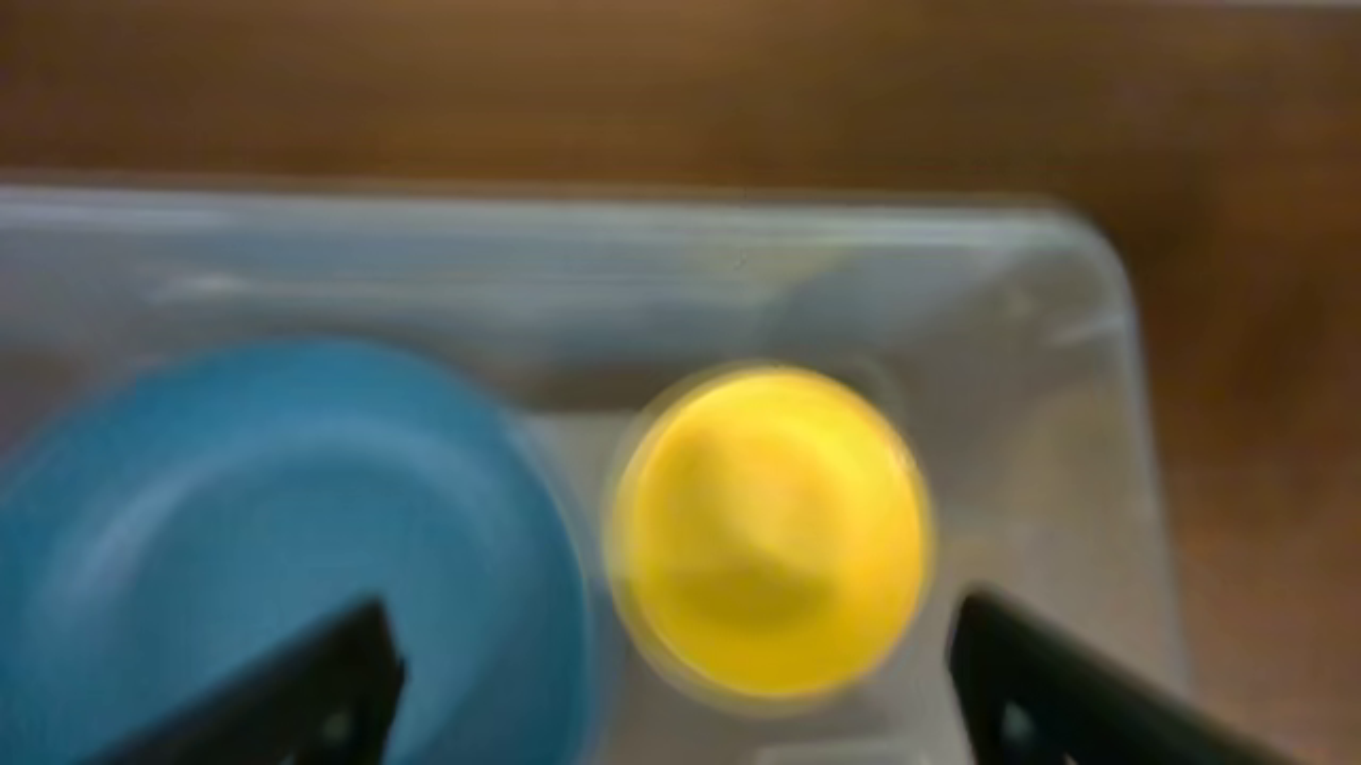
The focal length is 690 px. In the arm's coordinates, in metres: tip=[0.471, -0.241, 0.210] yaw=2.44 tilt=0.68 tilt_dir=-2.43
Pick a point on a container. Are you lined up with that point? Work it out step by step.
Container: pixel (958, 307)
Going straight down, the gripper lands at: (617, 564)
Error right in the image ≈ 0.120 m
Error up in the image ≈ 0.096 m
Image right, in the arm's axes = (cos(yaw), sin(yaw)) = (cos(2.44), sin(2.44)) = (-0.764, 0.645)
Image up, in the arm's axes = (-sin(yaw), cos(yaw)) = (-0.645, -0.764)
Move = error right * image right + error up * image up = 0.120 * (-0.764, 0.645) + 0.096 * (-0.645, -0.764) = (-0.154, 0.004) m
New position = tip + move = (0.471, -0.241) + (-0.154, 0.004) = (0.317, -0.237) m
Length of the move = sqrt((-0.154)^2 + 0.004^2) = 0.154 m
Lined up (within 0.02 m)? 0.154 >= 0.02, so no
